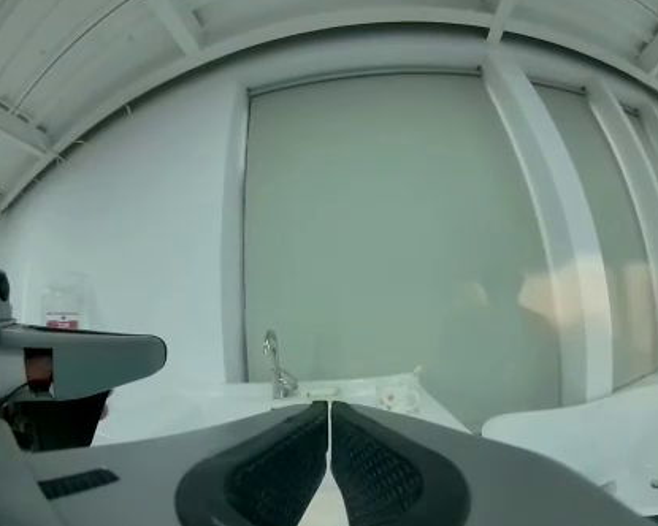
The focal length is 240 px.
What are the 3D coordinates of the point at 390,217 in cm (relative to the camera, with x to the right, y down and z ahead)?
(28.7, -21.3, 109.5)

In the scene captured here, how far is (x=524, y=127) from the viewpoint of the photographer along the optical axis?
1026 mm

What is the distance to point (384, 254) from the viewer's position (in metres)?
1.059

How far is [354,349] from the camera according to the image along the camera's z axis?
3.207 ft

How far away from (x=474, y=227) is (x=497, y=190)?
0.874 feet

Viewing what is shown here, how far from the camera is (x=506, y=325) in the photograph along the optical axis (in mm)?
928

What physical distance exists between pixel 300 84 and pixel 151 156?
1.016m

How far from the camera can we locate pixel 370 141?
47.34 inches

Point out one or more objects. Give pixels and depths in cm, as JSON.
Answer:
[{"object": "cup", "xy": [397, 388], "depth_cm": 76.6}]

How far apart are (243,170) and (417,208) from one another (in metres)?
0.931

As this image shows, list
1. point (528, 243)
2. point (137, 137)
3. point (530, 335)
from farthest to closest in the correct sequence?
point (137, 137), point (528, 243), point (530, 335)

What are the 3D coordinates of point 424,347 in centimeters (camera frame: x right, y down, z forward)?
(41.0, 36.0, 94.9)

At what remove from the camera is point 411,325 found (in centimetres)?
97.6

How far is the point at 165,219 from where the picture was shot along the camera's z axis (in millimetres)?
1061

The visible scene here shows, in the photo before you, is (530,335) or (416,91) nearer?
(530,335)

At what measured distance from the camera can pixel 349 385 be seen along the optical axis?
0.814m

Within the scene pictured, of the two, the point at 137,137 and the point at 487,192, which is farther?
the point at 137,137

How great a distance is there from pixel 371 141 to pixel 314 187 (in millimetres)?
403
